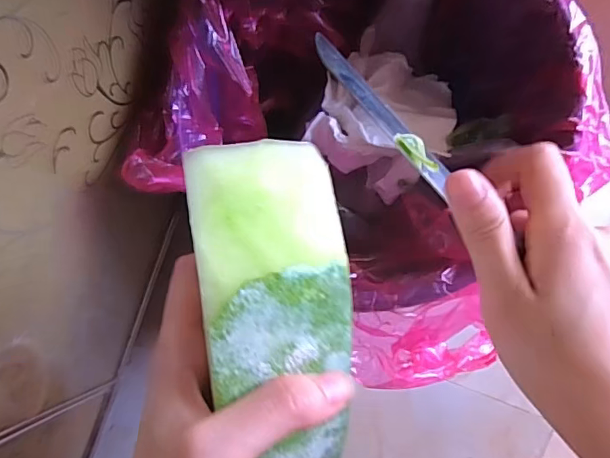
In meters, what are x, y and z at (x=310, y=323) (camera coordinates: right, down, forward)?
(0.001, 0.034, 0.176)

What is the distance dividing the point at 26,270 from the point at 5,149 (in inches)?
2.92

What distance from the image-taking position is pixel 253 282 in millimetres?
167

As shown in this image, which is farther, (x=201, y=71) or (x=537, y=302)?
(x=201, y=71)

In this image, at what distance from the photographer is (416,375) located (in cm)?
31.2

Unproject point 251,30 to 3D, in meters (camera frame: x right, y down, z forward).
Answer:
(-0.036, -0.125, 0.333)

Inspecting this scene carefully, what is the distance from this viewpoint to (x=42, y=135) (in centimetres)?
25.4

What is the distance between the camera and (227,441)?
5.83 inches

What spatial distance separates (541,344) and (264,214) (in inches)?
4.74

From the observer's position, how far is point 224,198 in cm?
17.6

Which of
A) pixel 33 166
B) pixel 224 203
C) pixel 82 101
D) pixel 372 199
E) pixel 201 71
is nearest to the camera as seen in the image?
pixel 224 203

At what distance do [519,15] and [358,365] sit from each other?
0.231m

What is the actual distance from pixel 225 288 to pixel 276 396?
0.040 m

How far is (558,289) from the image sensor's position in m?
0.201

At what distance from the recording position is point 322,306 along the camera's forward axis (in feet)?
0.585

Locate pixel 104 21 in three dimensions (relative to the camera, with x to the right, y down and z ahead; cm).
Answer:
(-11.3, -11.4, 28.1)

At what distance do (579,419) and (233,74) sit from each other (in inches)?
10.29

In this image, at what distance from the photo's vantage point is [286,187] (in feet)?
0.621

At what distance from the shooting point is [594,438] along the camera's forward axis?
186 mm

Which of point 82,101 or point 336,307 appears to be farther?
point 82,101

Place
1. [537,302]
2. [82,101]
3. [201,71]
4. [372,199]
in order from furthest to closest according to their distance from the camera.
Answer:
1. [372,199]
2. [201,71]
3. [82,101]
4. [537,302]

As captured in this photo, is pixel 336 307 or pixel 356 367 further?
pixel 356 367

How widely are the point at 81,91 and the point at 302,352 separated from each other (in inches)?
7.96
